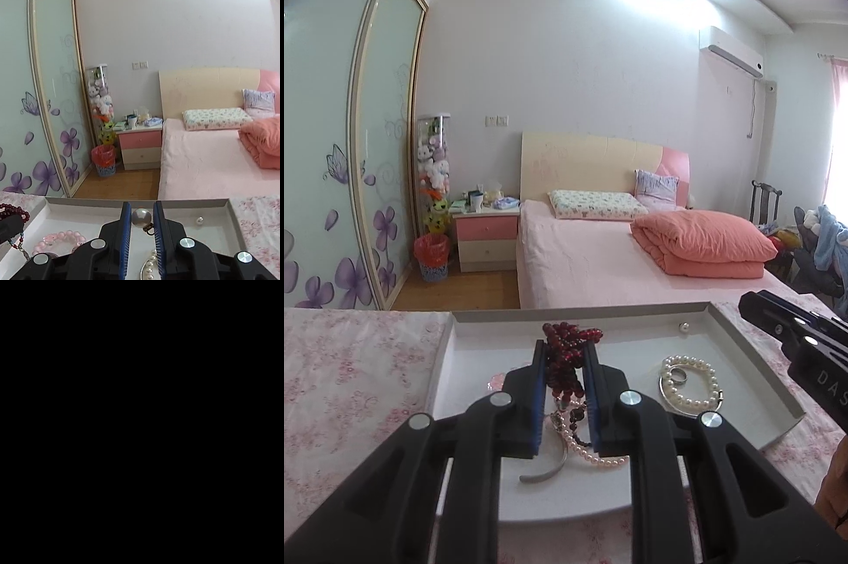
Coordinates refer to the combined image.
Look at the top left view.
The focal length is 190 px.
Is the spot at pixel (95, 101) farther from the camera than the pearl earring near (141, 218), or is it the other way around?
The spot at pixel (95, 101) sits farther back.
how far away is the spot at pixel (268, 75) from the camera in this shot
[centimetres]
Roughly 175.1 centimetres from the viewpoint.
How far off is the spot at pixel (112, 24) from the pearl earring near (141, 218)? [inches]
The distance is about 91.6 inches.
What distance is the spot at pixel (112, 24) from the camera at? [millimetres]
About 1919 millimetres from the camera.
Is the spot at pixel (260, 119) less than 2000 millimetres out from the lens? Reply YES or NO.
YES.
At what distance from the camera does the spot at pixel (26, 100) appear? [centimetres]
Estimated at 123.4 centimetres.
